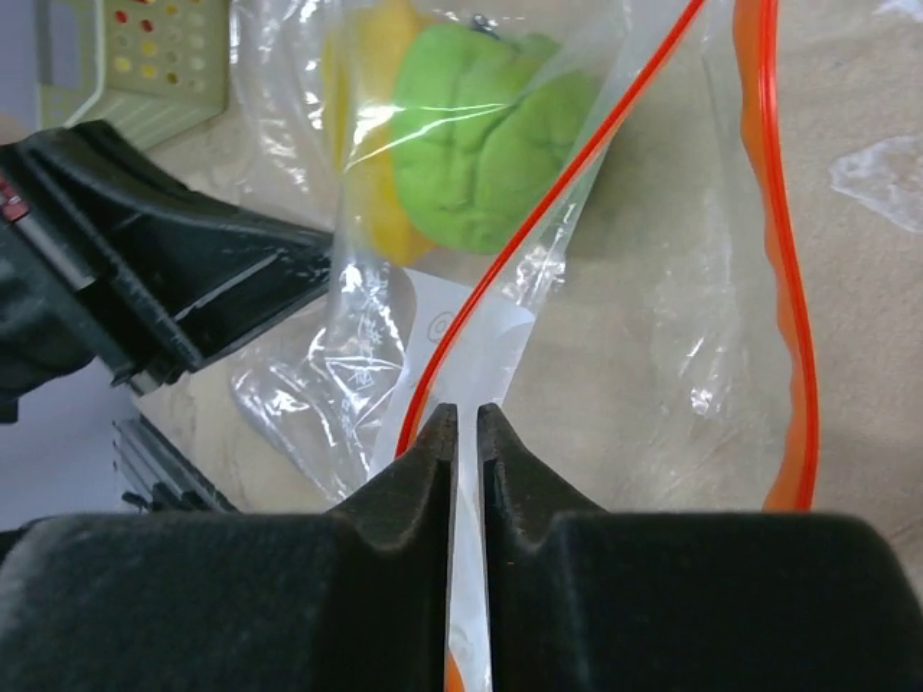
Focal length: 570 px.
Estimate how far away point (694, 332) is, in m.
0.170
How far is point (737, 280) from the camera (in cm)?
16.0
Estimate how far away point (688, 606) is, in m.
0.031
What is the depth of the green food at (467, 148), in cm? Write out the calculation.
Real size ~ 6.9 cm
Edge pixels: (428, 237), (516, 41)
Apparent size = sqrt((516 - 428)**2 + (237 - 41)**2) = 215 px
Distance = focal length * real size / apparent size = 570 * 6.9 / 215 = 18.3 cm
